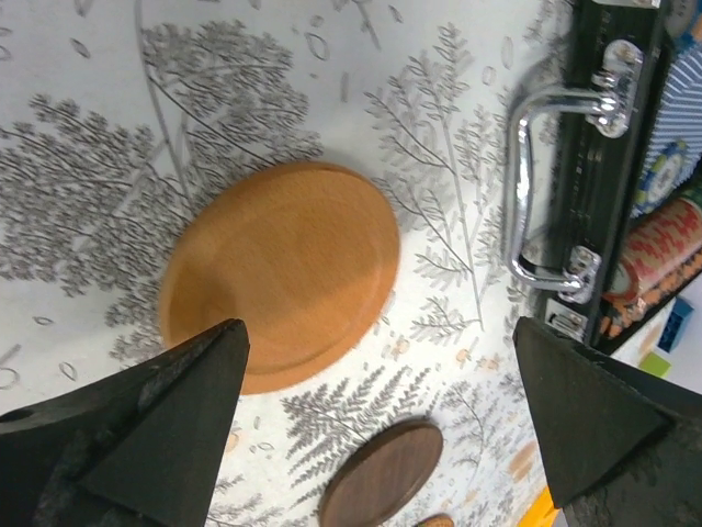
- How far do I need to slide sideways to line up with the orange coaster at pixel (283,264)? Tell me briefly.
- Approximately 3.2 centimeters to the left.
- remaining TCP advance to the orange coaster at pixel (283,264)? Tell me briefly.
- 1.9 centimeters forward.
